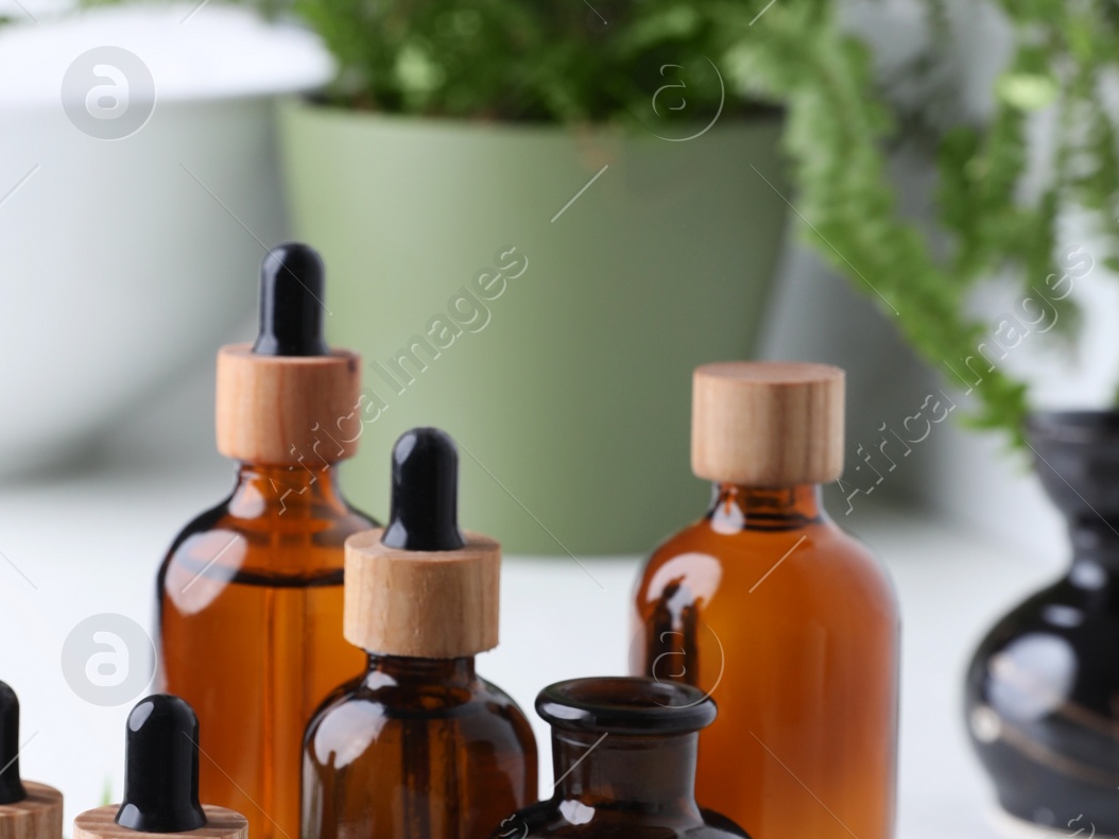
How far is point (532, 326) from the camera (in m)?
1.049
